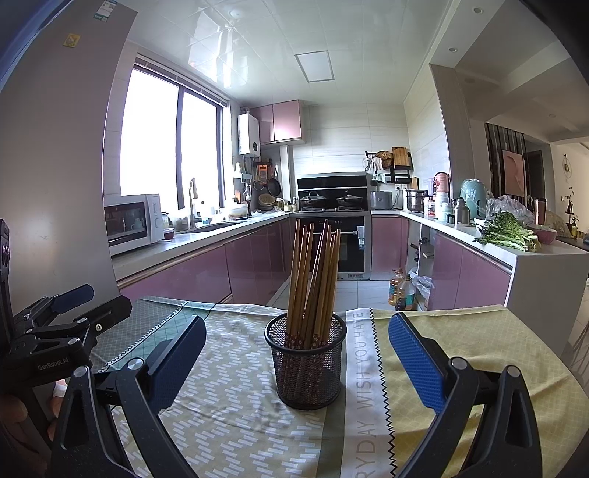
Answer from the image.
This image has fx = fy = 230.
Tell me the distance from the camera to the point at (205, 117). No need to be exact. -> 7ft.
Calculate the distance from the point at (353, 152) to the point at (366, 115). No need to be exact. -> 2ft.
From the camera's point of view, which is nearer: the point at (454, 192) or the point at (256, 144)? -> The point at (454, 192).
